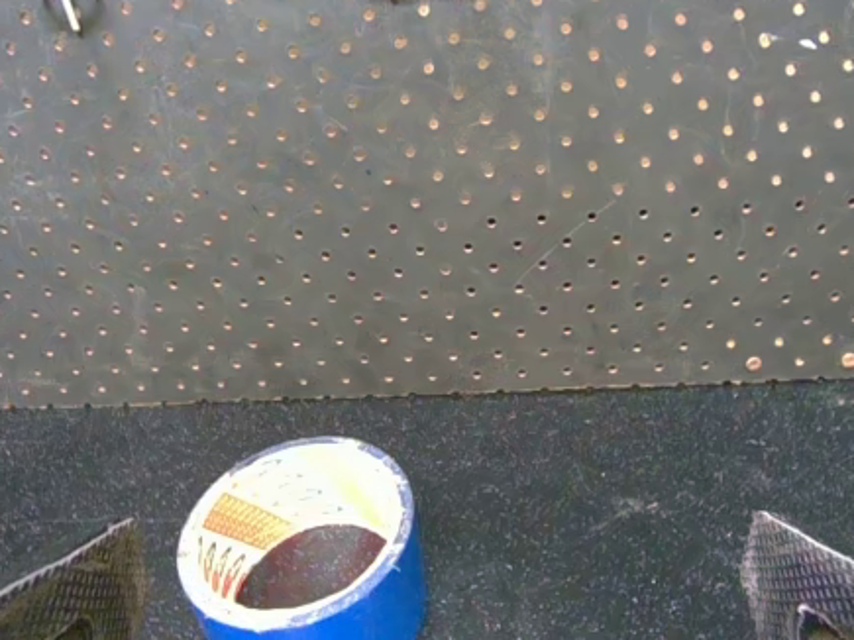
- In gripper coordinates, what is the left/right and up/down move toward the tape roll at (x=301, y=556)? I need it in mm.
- 67 mm left, then 153 mm down
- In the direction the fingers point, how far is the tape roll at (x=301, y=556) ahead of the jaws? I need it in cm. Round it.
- 13 cm
